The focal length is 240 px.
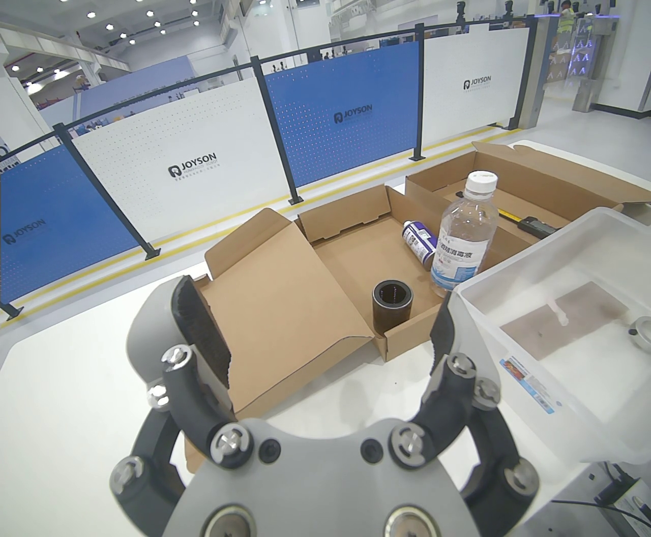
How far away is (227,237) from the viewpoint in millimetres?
481

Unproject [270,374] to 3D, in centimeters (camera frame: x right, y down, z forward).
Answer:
(-6.3, 11.9, 30.7)

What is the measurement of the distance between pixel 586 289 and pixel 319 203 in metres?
2.170

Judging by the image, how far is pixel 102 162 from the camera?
177.3 centimetres

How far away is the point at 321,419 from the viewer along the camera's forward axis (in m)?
0.290

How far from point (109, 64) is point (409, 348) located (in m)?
4.138

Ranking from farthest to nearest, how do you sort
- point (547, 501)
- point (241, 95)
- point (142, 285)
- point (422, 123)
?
1. point (422, 123)
2. point (142, 285)
3. point (241, 95)
4. point (547, 501)

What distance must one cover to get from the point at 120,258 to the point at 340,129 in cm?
246.7

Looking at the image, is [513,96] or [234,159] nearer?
[234,159]

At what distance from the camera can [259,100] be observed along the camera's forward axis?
191.5cm

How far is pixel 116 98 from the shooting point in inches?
90.72

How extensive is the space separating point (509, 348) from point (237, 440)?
0.869ft

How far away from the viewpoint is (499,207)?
1.670 feet

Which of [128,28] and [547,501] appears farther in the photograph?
[128,28]

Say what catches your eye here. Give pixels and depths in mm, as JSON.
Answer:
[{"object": "black sleeve", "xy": [391, 304], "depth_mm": 298}, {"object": "spray can", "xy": [418, 241], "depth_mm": 419}, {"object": "bottle", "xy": [463, 235], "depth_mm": 288}]

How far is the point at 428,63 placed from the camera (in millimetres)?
2151

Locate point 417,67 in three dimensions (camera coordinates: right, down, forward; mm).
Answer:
(894, -1960, 2140)

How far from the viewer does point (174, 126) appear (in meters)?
1.815
